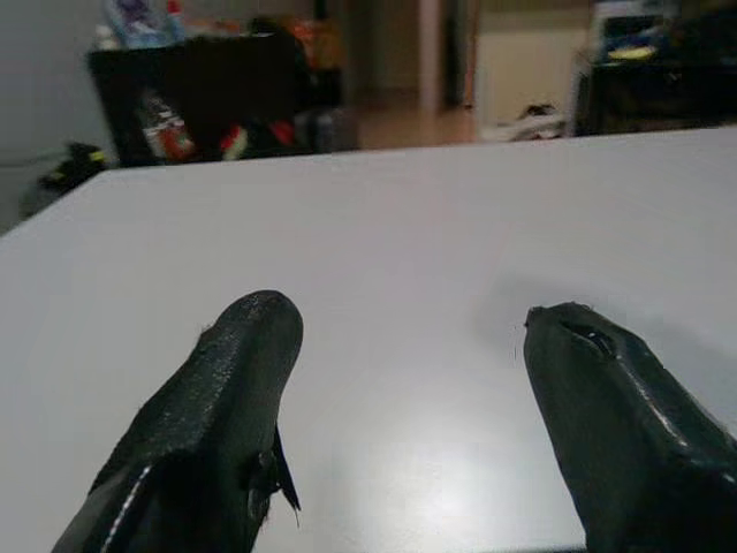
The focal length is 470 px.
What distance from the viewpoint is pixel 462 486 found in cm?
23.5

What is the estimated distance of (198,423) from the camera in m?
0.061

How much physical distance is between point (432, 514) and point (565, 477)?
0.158 m

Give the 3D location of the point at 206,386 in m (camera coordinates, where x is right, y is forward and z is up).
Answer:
(-0.023, 0.066, -0.015)

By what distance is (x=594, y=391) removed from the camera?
7.5cm

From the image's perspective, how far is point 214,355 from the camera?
73 mm

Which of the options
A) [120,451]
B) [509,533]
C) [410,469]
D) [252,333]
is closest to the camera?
[120,451]

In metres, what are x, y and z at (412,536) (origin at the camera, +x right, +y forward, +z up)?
(0.019, 0.215, -0.117)

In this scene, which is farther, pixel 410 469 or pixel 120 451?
pixel 410 469

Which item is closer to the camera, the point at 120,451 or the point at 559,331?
the point at 120,451

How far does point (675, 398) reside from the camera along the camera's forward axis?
6.5cm

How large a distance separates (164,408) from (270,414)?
0.022 meters

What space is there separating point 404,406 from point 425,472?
0.161ft

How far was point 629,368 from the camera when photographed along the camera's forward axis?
0.071 metres

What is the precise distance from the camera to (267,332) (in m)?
0.086

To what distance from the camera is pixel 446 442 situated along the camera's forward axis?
259 mm

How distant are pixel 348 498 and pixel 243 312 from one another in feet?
0.581

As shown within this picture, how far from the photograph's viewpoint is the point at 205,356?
2.89 inches

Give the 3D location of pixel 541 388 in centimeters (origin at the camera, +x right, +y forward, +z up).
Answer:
(3.5, 9.7, -2.2)

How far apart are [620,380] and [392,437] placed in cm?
21.0

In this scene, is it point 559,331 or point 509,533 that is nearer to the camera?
point 559,331

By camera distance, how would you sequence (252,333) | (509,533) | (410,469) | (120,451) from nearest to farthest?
(120,451) < (252,333) < (509,533) < (410,469)
